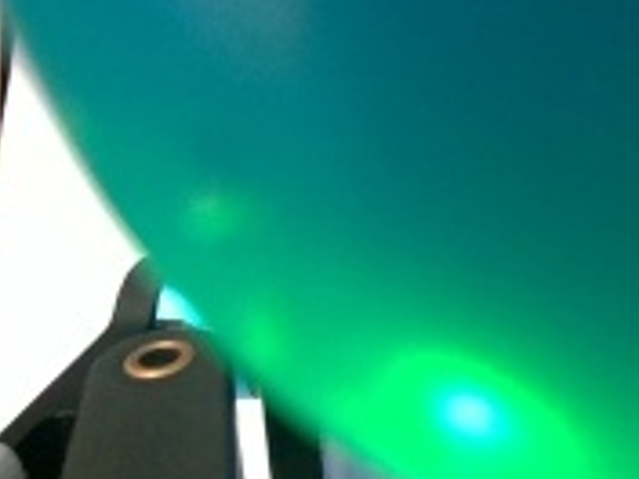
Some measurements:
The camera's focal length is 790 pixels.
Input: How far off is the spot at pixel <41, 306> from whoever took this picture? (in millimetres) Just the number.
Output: 236
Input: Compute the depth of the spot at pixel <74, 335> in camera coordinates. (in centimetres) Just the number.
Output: 23.0
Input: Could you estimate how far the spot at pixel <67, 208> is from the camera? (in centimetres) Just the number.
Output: 25.8
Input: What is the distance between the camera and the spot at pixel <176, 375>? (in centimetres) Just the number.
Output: 7.6
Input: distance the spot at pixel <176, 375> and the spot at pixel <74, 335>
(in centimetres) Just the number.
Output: 16.2
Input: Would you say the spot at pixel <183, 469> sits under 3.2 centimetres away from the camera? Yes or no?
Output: no
